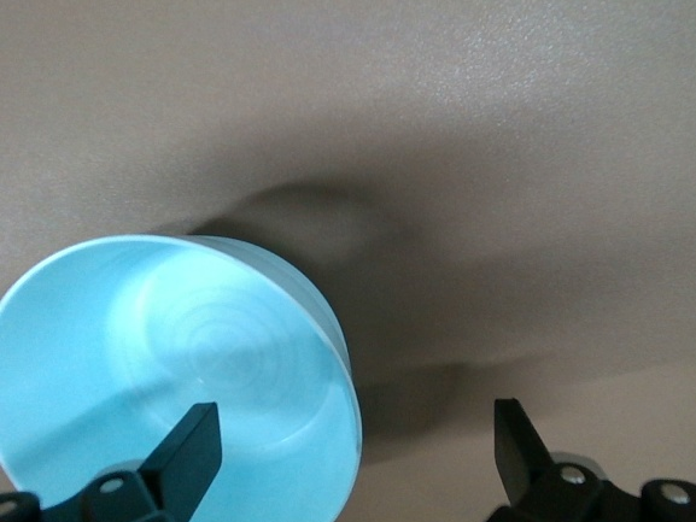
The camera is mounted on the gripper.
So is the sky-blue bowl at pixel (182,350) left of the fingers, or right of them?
left
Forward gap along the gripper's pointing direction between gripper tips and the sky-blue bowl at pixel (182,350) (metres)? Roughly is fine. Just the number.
0.02
